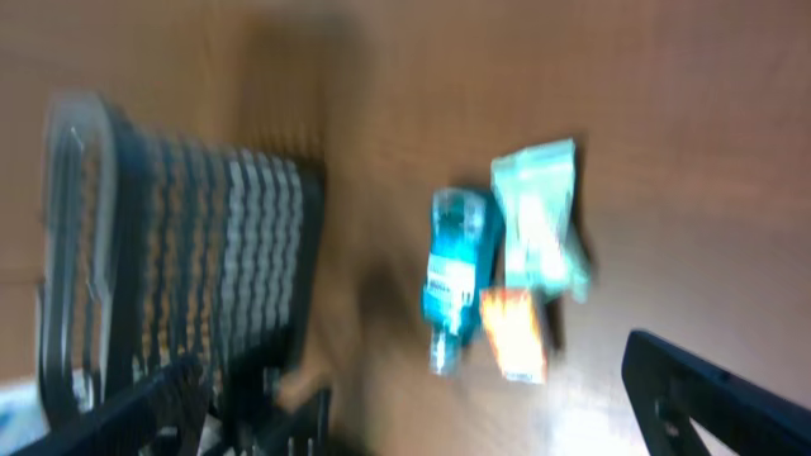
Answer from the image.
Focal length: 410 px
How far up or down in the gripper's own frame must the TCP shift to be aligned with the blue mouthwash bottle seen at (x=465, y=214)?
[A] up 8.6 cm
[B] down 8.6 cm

B

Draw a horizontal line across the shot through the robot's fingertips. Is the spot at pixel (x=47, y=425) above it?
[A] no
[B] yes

A

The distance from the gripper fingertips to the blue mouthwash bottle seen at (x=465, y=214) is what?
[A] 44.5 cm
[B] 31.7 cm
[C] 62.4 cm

B

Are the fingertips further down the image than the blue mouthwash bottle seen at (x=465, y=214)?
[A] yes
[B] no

A

